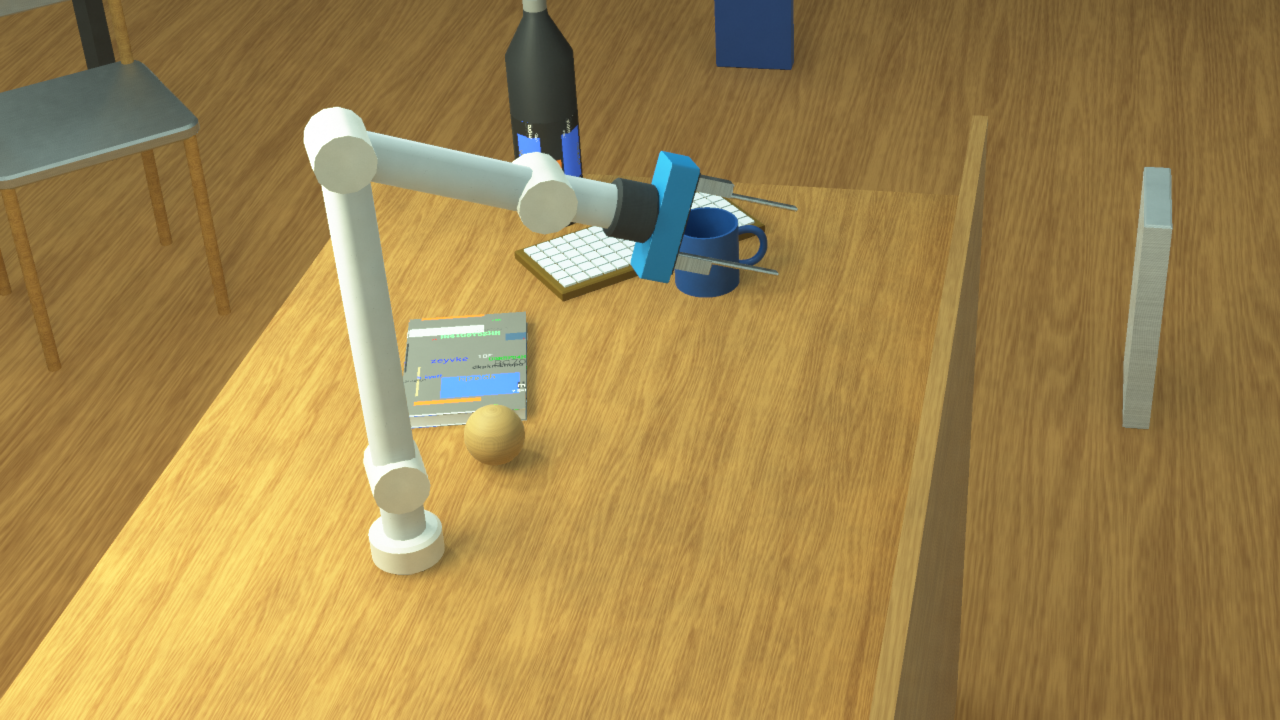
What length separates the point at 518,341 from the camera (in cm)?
225.6

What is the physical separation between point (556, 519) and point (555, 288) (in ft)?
1.487

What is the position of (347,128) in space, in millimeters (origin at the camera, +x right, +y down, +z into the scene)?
(-258, -204, 1673)

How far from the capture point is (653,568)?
1915mm

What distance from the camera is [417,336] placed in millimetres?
2277

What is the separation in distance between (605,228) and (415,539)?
0.374 meters

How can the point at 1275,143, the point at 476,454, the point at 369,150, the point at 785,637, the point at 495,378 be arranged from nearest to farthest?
the point at 369,150 < the point at 785,637 < the point at 476,454 < the point at 495,378 < the point at 1275,143

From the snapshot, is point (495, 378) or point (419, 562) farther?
point (495, 378)

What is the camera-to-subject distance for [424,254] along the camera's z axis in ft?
8.125

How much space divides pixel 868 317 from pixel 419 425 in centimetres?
56.0

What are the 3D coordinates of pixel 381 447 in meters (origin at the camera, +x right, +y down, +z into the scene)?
(-0.253, 0.086, 1.854)

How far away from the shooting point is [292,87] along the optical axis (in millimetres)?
5129

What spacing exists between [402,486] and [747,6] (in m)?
3.325

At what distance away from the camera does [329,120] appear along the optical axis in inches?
66.42

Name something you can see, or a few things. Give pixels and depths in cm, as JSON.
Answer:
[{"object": "book", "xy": [465, 367], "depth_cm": 221.4}, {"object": "bottle", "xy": [543, 90], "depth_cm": 240.6}]

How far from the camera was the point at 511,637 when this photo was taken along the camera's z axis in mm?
1838

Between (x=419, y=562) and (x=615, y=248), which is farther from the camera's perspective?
(x=615, y=248)

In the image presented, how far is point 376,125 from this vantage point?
4904 mm
